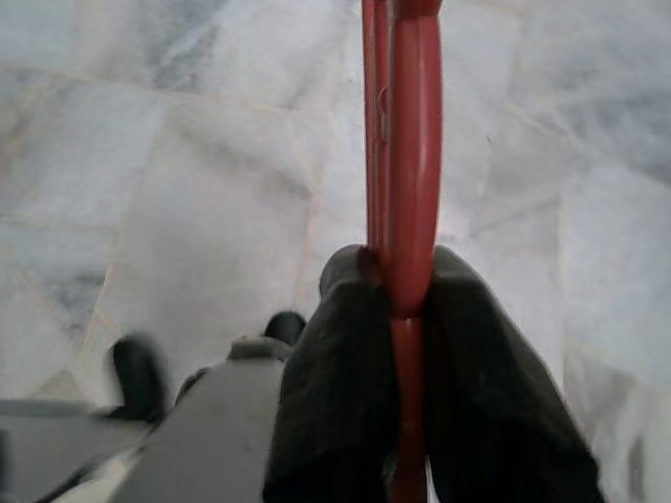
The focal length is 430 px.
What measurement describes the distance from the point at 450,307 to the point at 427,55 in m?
0.039

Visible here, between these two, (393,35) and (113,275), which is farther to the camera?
(113,275)

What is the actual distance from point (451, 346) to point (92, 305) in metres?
0.688

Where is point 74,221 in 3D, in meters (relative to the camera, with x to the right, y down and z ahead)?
(-0.397, -0.040, 0.639)

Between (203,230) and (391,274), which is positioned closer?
(391,274)

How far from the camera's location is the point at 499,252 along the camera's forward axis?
2.148ft

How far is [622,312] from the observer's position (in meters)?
0.661

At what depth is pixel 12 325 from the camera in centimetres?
62.7

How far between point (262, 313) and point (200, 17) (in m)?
0.475

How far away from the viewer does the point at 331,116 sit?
0.652 metres

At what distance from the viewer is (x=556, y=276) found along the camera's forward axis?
662 mm

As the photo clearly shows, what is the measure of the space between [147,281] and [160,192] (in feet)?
0.448

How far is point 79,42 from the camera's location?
0.657 metres

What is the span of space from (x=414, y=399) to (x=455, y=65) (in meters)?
0.694

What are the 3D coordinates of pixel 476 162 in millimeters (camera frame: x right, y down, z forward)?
(221, -134, 662)

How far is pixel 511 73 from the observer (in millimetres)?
664

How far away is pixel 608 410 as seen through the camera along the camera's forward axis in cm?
65.3

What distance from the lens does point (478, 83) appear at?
2.173ft

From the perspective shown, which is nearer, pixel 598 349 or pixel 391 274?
pixel 391 274

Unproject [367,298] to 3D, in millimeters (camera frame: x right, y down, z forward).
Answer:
(5, 8, 67)

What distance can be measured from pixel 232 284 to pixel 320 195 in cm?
18.8
